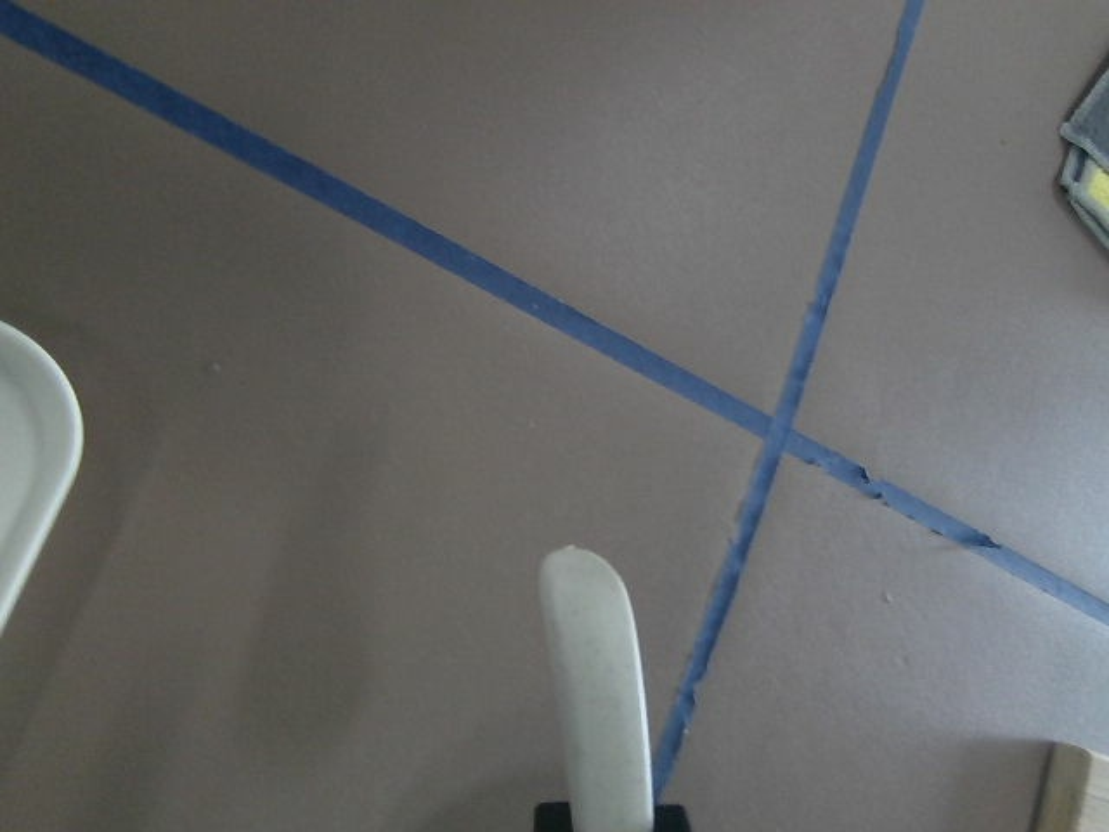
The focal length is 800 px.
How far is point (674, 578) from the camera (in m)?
0.300
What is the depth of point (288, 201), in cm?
25.1
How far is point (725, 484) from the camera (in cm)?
31.1
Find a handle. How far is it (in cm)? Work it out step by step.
Pixel: (595, 682)
Edge pixels: (557, 696), (642, 683)
Size in the image = √((642 - 557)² + (696 - 683)²) = 86 px
Physical size ≈ 1.6 cm
Depth = focal length · physical size / size in the image = 800 · 1.6 / 86 = 14.9 cm
